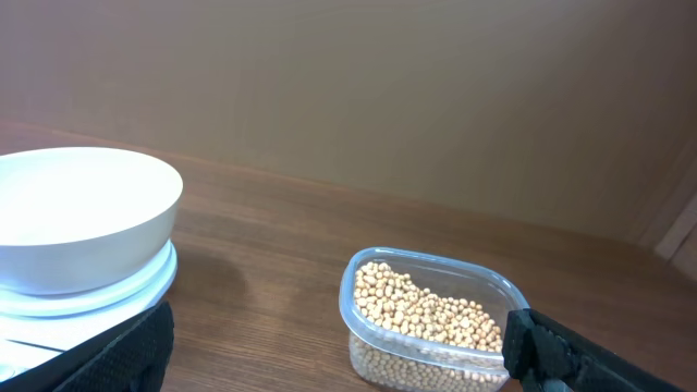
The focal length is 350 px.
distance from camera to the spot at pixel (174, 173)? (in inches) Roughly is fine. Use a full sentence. Seen from the camera, the spot at pixel (174, 173) lies at a depth of 13 in.
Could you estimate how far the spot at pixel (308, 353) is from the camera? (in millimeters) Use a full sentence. Measured from the camera, the spot at pixel (308, 353) is 306 mm away.
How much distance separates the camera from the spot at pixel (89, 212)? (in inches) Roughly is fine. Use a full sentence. Along the camera's viewing axis, the spot at pixel (89, 212) is 14 in out.
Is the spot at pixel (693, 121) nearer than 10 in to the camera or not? No
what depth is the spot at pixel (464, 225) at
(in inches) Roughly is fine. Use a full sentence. The depth of the spot at pixel (464, 225) is 23 in.
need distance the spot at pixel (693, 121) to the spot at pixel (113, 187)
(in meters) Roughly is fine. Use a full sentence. The spot at pixel (693, 121) and the spot at pixel (113, 187) are 0.81 m apart.
